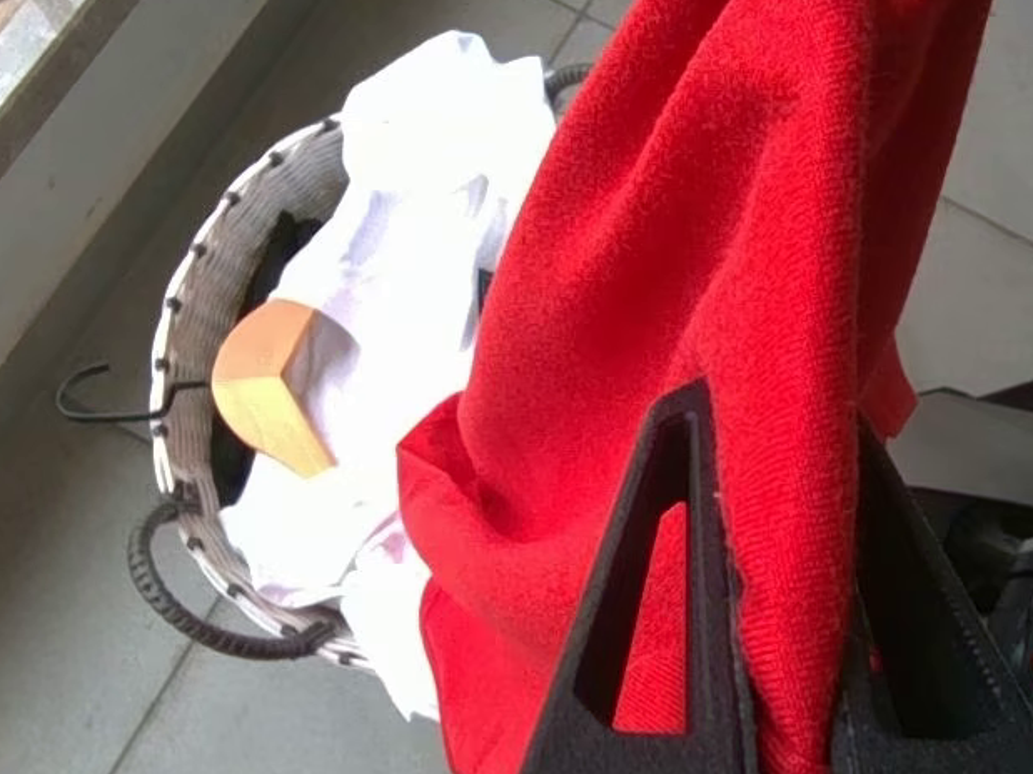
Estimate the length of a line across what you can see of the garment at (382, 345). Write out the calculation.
Real span: about 38.0 cm
Opposite edges: (331, 602), (445, 34)
Apparent span = sqrt((445 - 331)^2 + (602 - 34)^2) = 579 px
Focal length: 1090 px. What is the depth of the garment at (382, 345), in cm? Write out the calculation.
Distance from the camera = focal length * real span / apparent span = 1090 * 38.0 / 579 = 71.5 cm
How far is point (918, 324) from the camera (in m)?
1.11
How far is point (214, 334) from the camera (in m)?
0.73
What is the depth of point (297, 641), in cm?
65.5
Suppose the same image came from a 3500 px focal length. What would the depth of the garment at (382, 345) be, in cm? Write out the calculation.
Distance from the camera = focal length * real span / apparent span = 3500 * 38.0 / 579 = 229.7 cm
